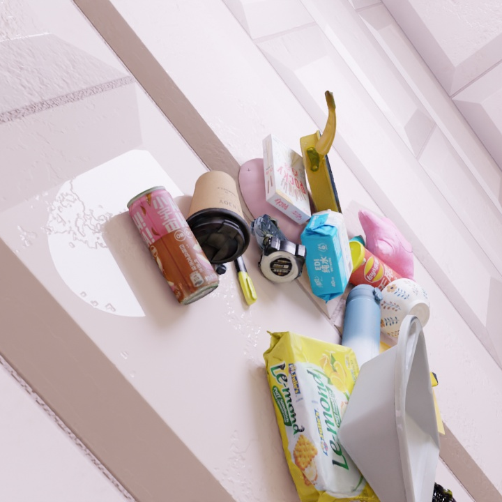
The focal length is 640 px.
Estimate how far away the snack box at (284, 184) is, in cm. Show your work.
Edges: (269, 134), (303, 224)
Actual size parallel to the image plane: about 16.4 cm
Size in the image = sqrt((303 - 269)^2 + (224 - 134)^2) = 96 px
Distance from the camera = focal length * actual size / size in the image = 640 * 16.4 / 96 = 109.3 cm
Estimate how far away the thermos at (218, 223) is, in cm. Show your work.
Edges: (203, 173), (229, 262)
Actual size parallel to the image plane: about 13.0 cm
Size in the image = sqrt((229 - 203)^2 + (262 - 173)^2) = 93 px
Distance from the camera = focal length * actual size / size in the image = 640 * 13.0 / 93 = 89.5 cm
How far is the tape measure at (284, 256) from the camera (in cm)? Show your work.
Edges: (287, 240), (276, 283)
Actual size parallel to the image plane: about 6.9 cm
Size in the image = sqrt((287 - 276)^2 + (283 - 240)^2) = 44 px
Distance from the camera = focal length * actual size / size in the image = 640 * 6.9 / 44 = 100.4 cm
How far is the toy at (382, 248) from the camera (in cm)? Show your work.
Edges: (358, 213), (414, 270)
Actual size parallel to the image plane: about 16.6 cm
Size in the image = sqrt((414 - 358)^2 + (270 - 213)^2) = 80 px
Distance from the camera = focal length * actual size / size in the image = 640 * 16.6 / 80 = 132.8 cm
